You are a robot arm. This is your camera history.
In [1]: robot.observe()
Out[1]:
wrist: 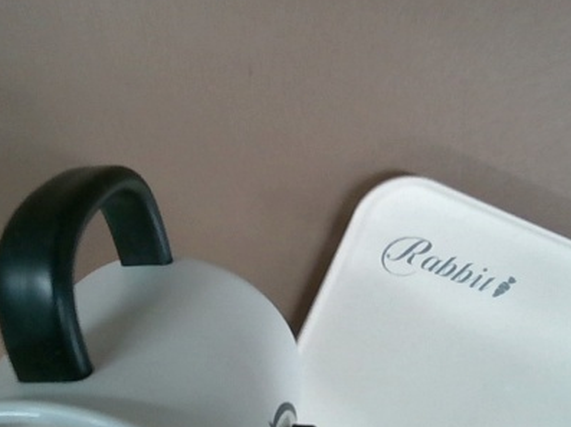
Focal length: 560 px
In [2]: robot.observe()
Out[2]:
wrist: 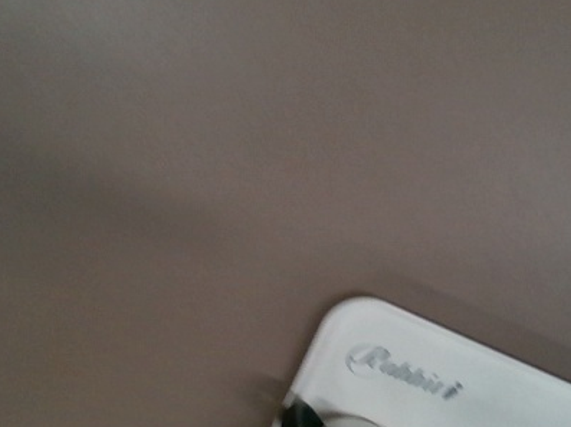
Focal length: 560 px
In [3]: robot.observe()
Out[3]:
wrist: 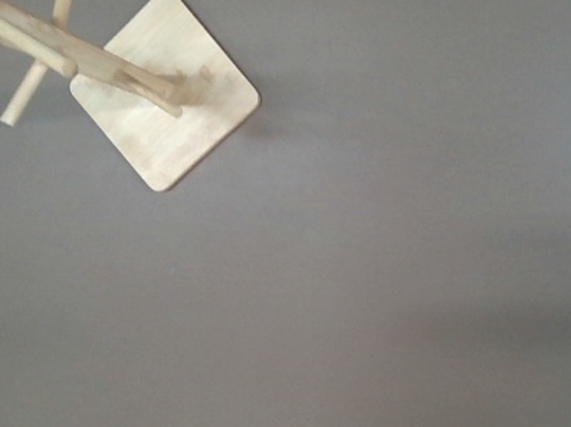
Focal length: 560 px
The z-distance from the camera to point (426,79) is 23.5 in.
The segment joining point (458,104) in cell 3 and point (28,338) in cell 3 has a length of 22.7 in.
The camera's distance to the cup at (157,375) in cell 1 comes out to 4.7 in.
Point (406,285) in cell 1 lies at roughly 13.4 in from the camera.
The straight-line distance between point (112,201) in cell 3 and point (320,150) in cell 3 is 9.8 in.
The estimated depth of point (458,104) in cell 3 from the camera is 23.3 in.
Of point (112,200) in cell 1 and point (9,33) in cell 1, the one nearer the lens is point (112,200) in cell 1.
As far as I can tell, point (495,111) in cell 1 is 12.5 in from the camera.
